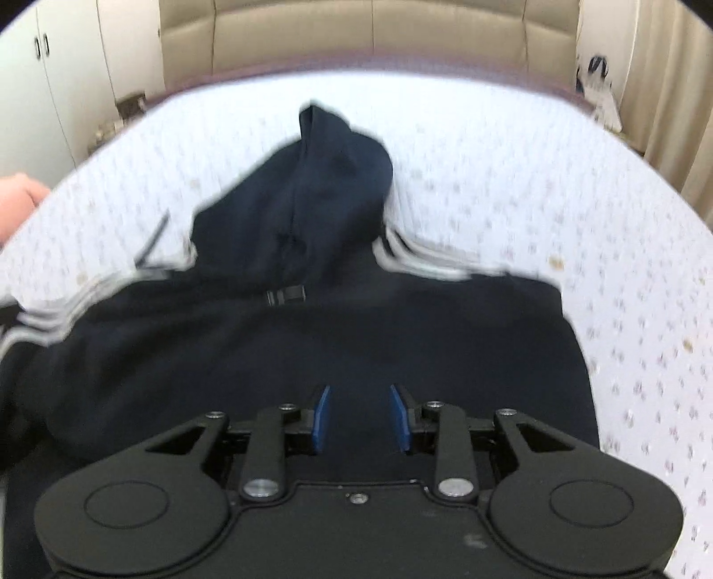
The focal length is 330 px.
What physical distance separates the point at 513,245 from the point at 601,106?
5.490ft

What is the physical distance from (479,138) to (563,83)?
1045 millimetres

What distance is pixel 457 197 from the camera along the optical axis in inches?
17.00

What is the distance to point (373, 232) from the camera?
1.108 feet

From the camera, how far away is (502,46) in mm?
950

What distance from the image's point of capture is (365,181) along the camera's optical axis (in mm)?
380

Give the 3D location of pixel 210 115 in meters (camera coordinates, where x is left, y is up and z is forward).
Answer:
(0.417, 0.549, 0.738)

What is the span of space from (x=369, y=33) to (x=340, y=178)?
1086 millimetres

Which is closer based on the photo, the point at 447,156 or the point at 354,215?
the point at 354,215

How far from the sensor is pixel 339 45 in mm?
988

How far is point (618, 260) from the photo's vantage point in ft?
1.191

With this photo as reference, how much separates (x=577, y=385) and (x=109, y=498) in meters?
0.257

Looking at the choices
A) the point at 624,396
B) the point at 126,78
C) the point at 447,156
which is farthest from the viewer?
the point at 126,78

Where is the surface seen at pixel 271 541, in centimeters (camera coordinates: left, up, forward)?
(1.5, -3.8, 4.4)

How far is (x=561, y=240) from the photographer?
38.3cm

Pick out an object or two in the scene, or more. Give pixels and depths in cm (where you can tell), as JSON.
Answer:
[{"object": "bed", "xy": [579, 200], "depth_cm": 46.1}, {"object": "pink cushion", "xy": [17, 196]}, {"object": "beige padded headboard", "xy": [356, 31], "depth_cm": 95.2}, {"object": "nightstand", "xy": [120, 116], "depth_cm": 123.2}]

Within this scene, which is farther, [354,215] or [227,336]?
[354,215]

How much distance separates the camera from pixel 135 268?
1.096 feet
